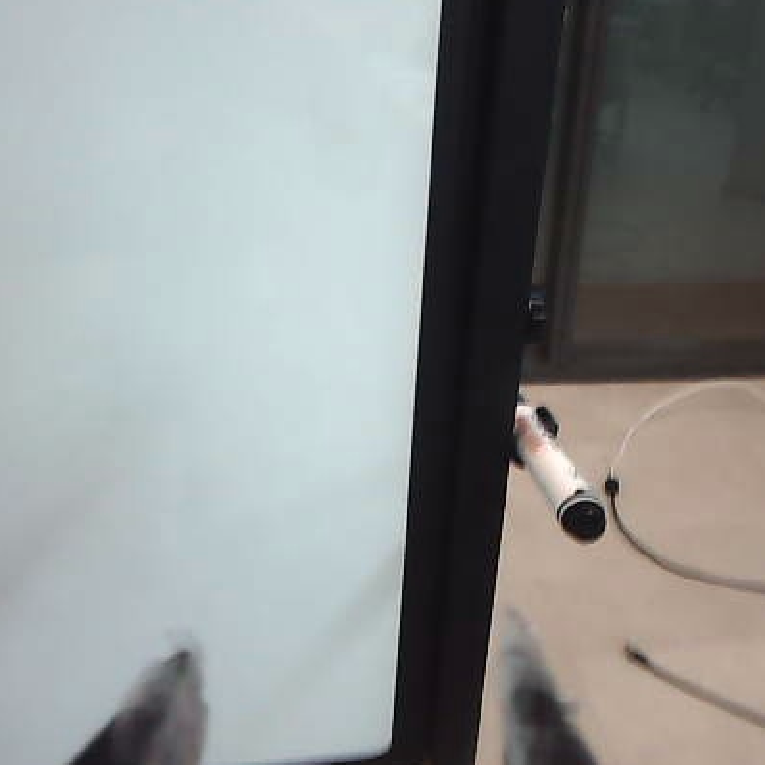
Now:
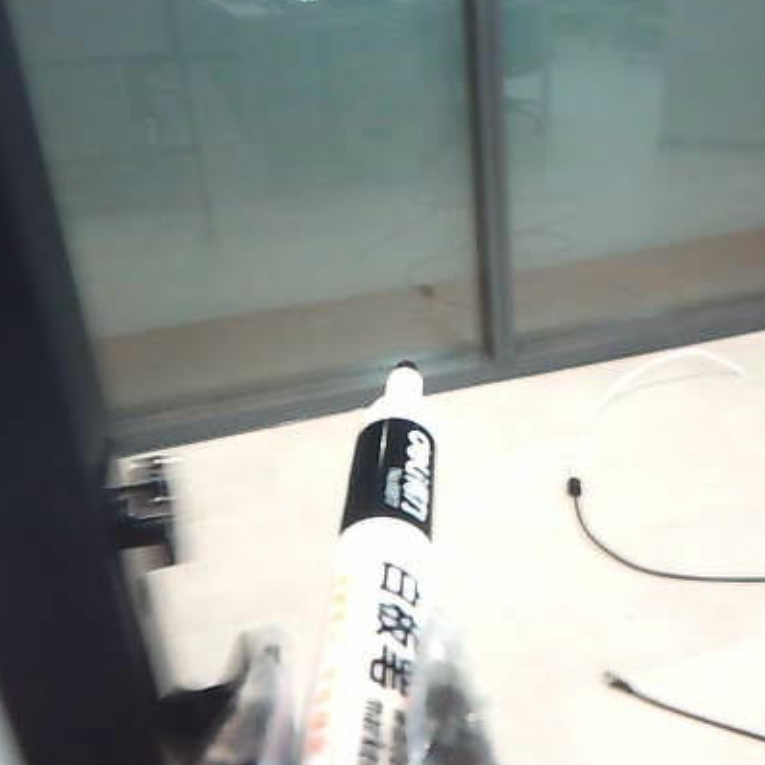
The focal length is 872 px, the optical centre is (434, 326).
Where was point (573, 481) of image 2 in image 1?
[611, 482]
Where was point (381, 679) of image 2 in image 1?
moved
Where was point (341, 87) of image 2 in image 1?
hidden
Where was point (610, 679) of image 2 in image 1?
[629, 652]
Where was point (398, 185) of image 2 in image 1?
hidden
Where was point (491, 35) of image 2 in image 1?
[594, 65]
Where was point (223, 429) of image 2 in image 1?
hidden
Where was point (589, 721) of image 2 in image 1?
[606, 683]
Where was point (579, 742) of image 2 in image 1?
[596, 699]
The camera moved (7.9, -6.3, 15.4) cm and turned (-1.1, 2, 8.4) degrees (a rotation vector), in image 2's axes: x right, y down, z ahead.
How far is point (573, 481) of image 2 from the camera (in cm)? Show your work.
Match in image 1: (611, 482)
Lens distortion: small
Corrected for the turn = (611, 482) rotated by (1.1, -2, -8.4) degrees = (599, 439)
Disparity in y = 439 − 481 = -42 px
Pixels from centre = 439 − 326 = 113 px
Depth = (focal length × move down − pixels from centre × move ahead) ÷ disparity = (872 × (-6.3) − 113 × 15.4) ÷ (-42) = (-5493.6 − 1740.2) ÷ (-42) = -7233.8 ÷ (-42) = 172.2 cm
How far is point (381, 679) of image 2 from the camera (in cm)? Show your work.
Match in image 1: it moved, so can't triangulate
Depth ≈ 10.2 cm
